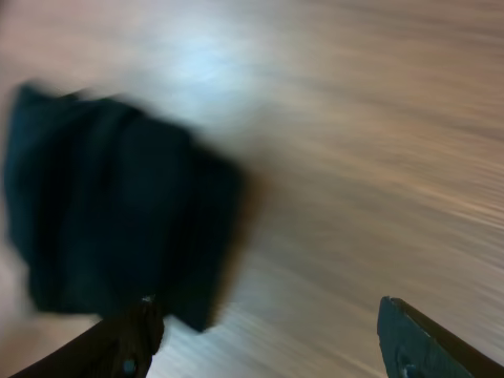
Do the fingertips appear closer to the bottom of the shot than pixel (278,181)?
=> Yes
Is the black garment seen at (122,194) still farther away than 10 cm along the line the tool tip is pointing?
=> Yes
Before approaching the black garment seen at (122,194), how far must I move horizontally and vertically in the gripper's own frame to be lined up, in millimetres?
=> 106 mm to the left and 34 mm down
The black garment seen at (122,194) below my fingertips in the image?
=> No
